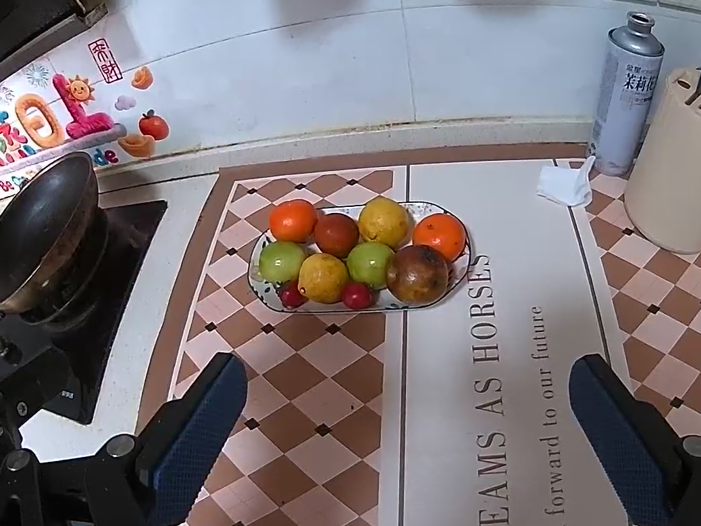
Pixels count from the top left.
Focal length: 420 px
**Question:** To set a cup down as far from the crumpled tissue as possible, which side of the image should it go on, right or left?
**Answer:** Left

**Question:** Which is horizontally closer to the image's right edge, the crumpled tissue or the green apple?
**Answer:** The crumpled tissue

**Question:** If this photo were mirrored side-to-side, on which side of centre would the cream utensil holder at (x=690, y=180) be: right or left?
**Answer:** Left

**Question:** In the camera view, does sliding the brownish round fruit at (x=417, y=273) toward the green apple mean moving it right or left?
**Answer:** Left

